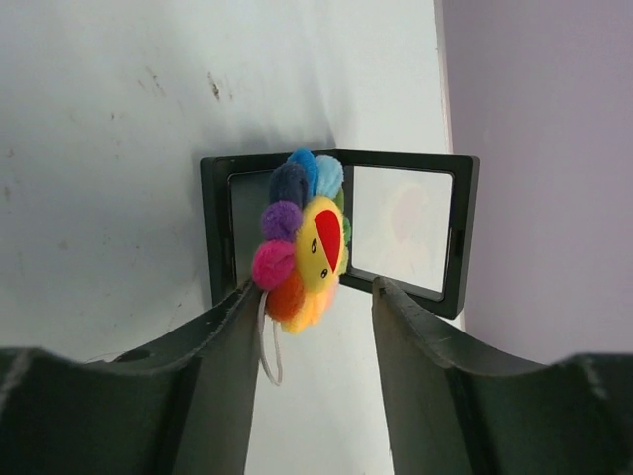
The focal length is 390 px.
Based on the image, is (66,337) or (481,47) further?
(481,47)

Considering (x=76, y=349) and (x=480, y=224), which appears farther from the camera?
(x=480, y=224)

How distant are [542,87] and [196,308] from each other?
0.959ft

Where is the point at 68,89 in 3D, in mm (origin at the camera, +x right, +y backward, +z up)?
(-73, -110, 43)

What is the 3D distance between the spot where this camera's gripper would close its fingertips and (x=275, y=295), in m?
0.02

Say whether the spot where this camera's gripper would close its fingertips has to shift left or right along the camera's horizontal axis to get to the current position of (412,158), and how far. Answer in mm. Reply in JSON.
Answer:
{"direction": "right", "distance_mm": 40}

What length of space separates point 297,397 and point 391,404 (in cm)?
11.6

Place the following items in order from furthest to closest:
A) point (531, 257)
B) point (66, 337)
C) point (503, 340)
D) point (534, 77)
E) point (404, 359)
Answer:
1. point (503, 340)
2. point (531, 257)
3. point (534, 77)
4. point (66, 337)
5. point (404, 359)

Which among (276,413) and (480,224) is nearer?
(276,413)

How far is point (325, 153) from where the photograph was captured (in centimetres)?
18.4

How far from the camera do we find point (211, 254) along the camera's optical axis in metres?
0.15

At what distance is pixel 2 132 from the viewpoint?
102 millimetres

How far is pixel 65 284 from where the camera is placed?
0.12 meters

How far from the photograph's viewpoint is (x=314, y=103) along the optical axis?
0.18m

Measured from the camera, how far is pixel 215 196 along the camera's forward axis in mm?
141

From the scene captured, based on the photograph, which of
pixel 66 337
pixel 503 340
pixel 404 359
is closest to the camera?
pixel 404 359

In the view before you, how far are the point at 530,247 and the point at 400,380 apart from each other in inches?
13.08

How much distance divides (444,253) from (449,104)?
0.20 metres

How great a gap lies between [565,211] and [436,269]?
232 millimetres

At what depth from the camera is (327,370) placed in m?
0.23

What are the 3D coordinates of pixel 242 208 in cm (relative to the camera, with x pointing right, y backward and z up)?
(-3.1, -15.4, 1.3)

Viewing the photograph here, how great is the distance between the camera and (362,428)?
0.28 meters

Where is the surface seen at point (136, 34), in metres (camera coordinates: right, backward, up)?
(-0.058, -0.121, 0.065)

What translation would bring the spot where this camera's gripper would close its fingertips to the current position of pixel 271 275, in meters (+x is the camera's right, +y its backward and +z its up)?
(-0.015, 0.023, 0.005)

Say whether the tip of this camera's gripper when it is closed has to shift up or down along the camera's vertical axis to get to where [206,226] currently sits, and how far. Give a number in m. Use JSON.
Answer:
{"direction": "up", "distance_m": 0.022}

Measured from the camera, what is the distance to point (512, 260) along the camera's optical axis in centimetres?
39.4

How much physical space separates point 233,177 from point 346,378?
157mm
